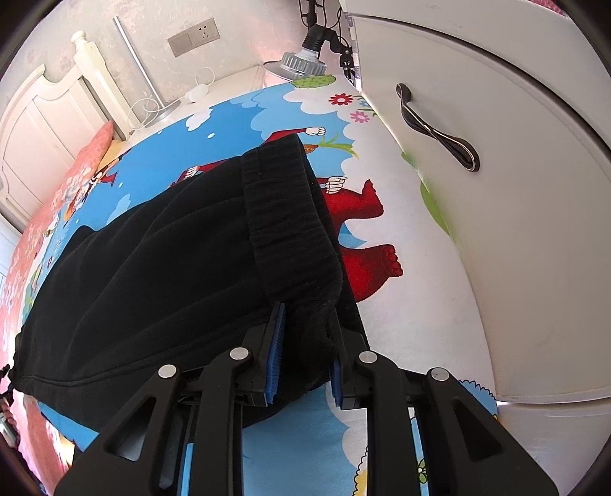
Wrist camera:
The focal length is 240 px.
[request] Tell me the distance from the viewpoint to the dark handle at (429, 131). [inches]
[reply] 5.1 in
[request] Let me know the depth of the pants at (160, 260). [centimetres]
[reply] 14.5 cm
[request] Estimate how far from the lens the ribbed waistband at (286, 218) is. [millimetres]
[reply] 141 mm
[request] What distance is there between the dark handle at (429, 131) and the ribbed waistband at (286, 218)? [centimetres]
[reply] 11.6 cm
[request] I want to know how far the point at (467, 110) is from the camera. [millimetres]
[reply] 97 mm
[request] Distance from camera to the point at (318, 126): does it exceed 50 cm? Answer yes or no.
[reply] no
